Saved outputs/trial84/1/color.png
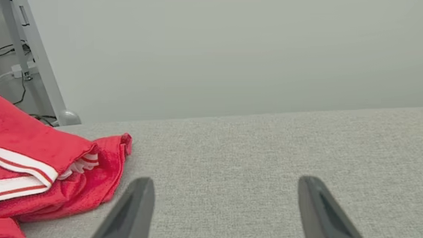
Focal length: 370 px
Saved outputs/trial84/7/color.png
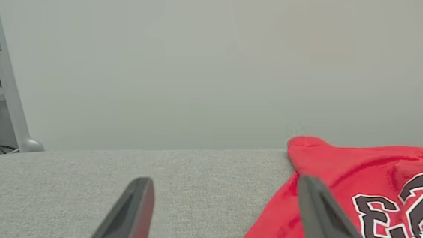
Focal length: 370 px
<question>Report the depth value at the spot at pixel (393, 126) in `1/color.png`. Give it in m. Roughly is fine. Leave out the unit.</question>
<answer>0.41</answer>
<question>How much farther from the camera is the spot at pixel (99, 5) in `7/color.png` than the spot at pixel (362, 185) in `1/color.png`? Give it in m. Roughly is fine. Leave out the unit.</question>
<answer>0.31</answer>
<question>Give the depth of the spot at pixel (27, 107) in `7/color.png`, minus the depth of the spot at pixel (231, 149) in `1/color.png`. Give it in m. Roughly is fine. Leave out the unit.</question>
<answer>0.32</answer>
